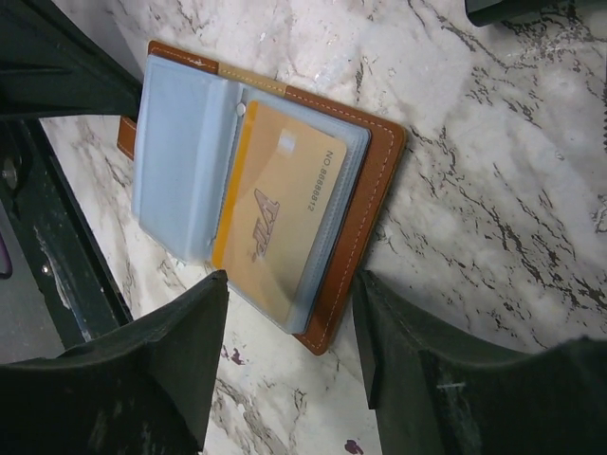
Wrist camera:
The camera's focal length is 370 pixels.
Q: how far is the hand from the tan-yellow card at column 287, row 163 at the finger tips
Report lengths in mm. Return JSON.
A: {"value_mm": 47}
